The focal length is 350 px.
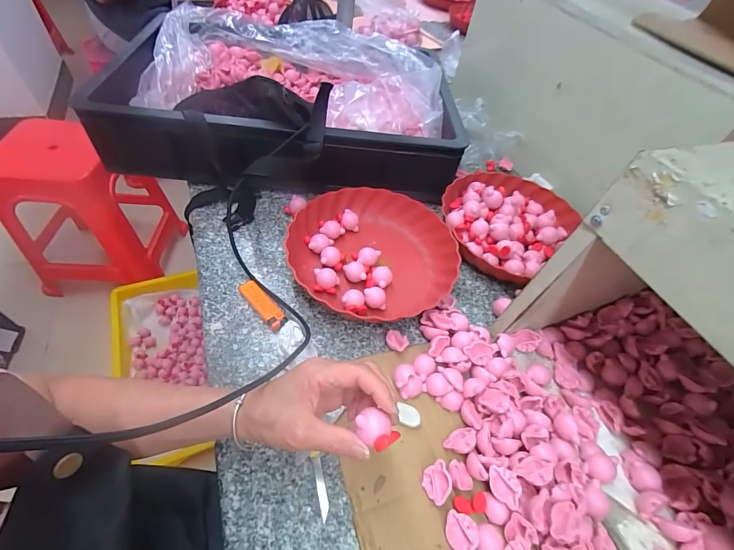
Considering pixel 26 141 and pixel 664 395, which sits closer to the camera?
pixel 664 395

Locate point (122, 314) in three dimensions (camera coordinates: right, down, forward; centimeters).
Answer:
(-82.7, 13.3, 117.4)

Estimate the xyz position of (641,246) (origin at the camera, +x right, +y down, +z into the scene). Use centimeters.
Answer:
(21.5, -2.2, 27.2)

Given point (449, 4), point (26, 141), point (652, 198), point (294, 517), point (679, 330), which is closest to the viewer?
point (652, 198)

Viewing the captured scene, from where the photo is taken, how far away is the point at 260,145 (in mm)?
548

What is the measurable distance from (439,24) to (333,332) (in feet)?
4.694

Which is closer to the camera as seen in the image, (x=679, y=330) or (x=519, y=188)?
(x=679, y=330)

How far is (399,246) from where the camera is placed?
570 mm

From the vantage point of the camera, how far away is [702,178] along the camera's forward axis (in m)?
0.242

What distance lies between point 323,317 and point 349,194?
0.216m

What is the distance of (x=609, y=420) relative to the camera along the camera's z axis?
404 millimetres

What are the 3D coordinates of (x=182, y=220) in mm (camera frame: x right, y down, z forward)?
(-810, -240, 1527)

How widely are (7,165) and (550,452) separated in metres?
1.421

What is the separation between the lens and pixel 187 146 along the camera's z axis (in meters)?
0.552

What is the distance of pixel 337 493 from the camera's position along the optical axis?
0.348m

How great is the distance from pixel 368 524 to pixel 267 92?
59.2 centimetres

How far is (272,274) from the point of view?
507 mm

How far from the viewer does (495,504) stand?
0.343 metres

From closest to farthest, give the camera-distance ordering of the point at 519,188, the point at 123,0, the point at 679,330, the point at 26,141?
1. the point at 679,330
2. the point at 519,188
3. the point at 26,141
4. the point at 123,0

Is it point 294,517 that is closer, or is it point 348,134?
point 294,517

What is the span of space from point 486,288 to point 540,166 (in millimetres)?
331

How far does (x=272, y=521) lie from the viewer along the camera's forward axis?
0.327m

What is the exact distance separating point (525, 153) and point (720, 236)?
1.796ft
